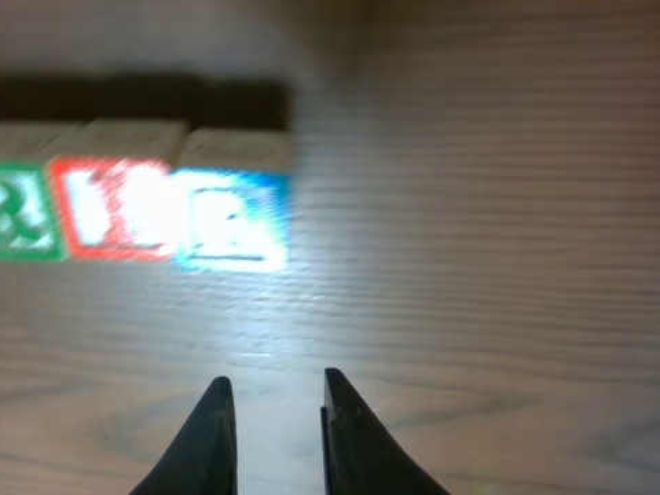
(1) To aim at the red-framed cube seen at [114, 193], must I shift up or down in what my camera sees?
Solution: up
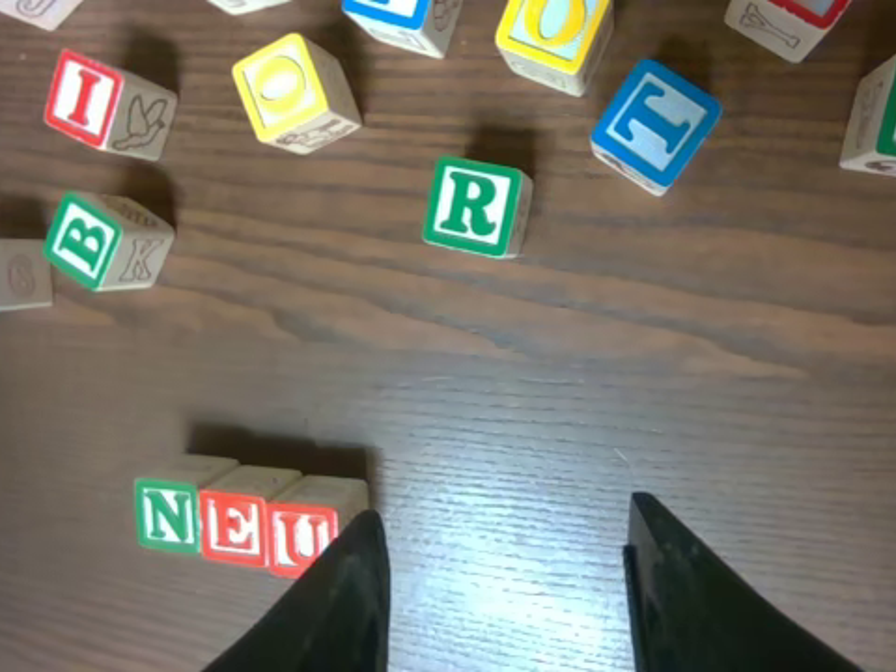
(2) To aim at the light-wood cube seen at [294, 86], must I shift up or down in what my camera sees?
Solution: up
